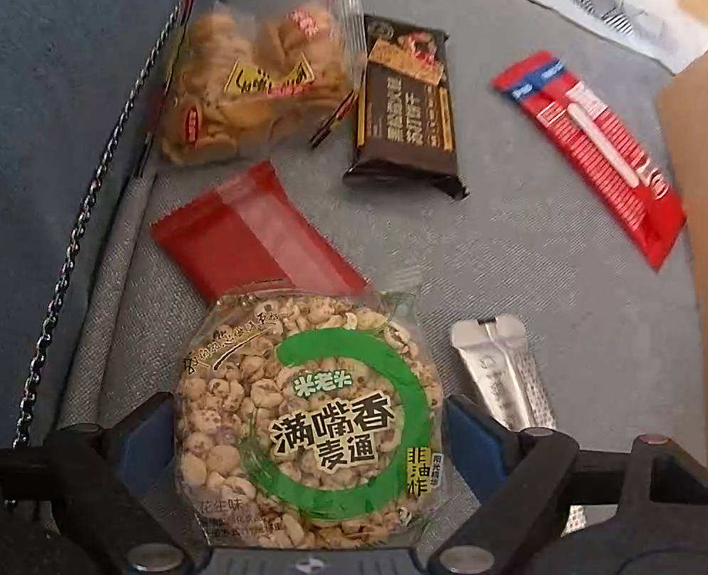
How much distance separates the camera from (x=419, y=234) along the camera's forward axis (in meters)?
0.226

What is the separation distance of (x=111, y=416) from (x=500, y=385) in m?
0.149

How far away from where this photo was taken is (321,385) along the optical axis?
0.129m

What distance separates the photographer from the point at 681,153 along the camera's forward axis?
0.292 meters

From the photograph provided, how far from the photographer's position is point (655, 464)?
8.7 centimetres

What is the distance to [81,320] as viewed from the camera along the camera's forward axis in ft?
0.559

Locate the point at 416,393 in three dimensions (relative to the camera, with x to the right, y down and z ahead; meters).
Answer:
(0.016, 0.027, 0.130)

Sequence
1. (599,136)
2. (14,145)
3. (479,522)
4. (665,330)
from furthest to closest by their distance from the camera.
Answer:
(599,136)
(665,330)
(14,145)
(479,522)

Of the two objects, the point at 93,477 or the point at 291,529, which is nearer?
the point at 93,477

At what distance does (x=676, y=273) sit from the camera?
10.44 inches

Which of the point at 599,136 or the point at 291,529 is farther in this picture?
the point at 599,136

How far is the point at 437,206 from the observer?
23.3 cm

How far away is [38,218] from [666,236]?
1.003ft

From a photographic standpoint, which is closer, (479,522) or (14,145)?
(479,522)

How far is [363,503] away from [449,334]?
102 mm

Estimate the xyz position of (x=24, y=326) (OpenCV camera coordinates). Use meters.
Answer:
(-0.088, 0.011, 0.123)

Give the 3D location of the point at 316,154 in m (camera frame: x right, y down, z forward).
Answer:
(-0.016, -0.058, 0.228)

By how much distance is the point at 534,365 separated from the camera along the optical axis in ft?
0.709

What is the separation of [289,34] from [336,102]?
0.035 metres

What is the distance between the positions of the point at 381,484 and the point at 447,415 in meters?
0.024

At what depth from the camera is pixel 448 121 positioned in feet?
0.768

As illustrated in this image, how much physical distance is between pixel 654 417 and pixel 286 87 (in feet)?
0.743

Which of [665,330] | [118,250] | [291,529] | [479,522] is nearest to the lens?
[479,522]
